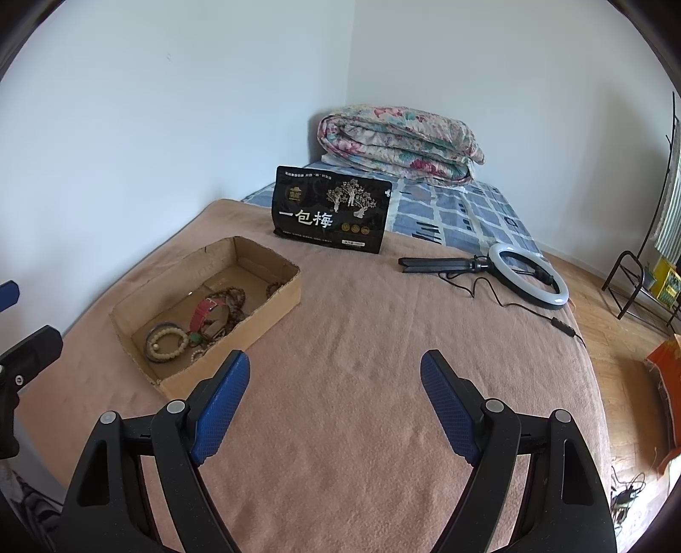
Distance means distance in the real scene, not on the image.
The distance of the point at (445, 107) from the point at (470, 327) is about 138.6 centimetres.
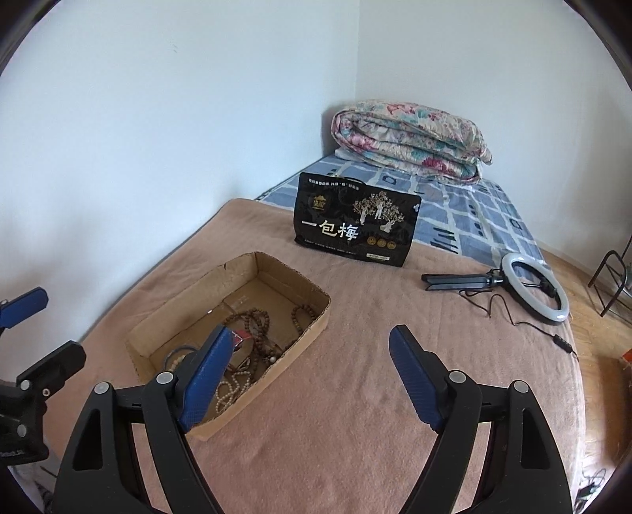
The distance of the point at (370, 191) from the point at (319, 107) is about 73.5 centimetres.
